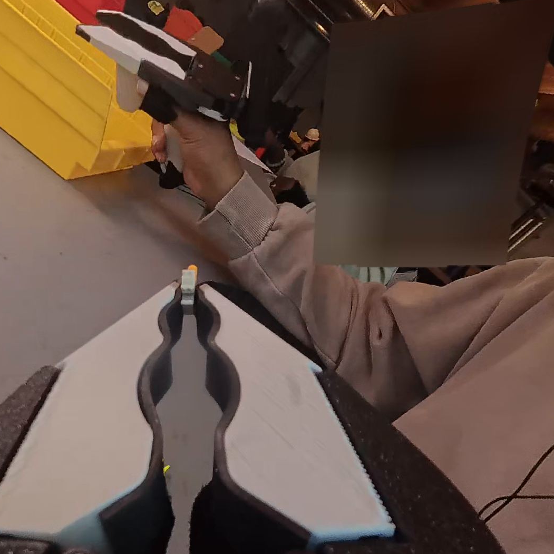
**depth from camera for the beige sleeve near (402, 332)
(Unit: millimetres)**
457 millimetres

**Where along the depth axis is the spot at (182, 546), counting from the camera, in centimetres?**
19.5 centimetres

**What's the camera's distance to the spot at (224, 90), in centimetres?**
43.0 centimetres

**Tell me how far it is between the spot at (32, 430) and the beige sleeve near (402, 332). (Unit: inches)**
16.6 inches

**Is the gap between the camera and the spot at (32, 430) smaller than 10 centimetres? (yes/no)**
yes

